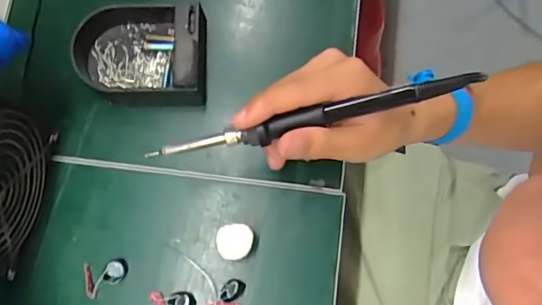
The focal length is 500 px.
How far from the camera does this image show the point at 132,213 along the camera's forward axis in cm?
38.4

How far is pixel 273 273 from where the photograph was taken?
38.2 cm

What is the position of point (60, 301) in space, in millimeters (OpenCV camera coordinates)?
(-157, 111, 374)

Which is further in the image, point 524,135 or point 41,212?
point 524,135

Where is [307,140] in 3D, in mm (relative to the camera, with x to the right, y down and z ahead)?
(23, -8, 316)

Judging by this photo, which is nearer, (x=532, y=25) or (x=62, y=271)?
(x=62, y=271)

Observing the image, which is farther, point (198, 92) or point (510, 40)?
point (510, 40)

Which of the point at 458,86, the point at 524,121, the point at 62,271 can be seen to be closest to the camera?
the point at 458,86

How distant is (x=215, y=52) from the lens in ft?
1.551

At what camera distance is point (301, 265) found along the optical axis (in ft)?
1.260

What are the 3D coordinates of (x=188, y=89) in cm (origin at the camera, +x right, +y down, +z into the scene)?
(-6.3, -4.8, 38.2)

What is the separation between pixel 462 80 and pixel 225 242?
0.195 meters

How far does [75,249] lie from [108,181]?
2.24 inches

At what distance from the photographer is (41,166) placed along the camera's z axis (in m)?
0.383

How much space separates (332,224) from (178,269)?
4.87 inches

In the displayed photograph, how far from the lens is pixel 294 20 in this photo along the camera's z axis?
455 mm

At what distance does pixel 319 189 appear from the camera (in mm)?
392

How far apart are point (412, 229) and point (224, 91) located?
0.303 metres

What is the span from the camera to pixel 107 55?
409mm

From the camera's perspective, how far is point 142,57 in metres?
0.411

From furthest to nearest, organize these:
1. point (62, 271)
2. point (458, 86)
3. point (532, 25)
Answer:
point (532, 25), point (62, 271), point (458, 86)

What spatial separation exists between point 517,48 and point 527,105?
78.9cm

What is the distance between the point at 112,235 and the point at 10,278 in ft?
0.266
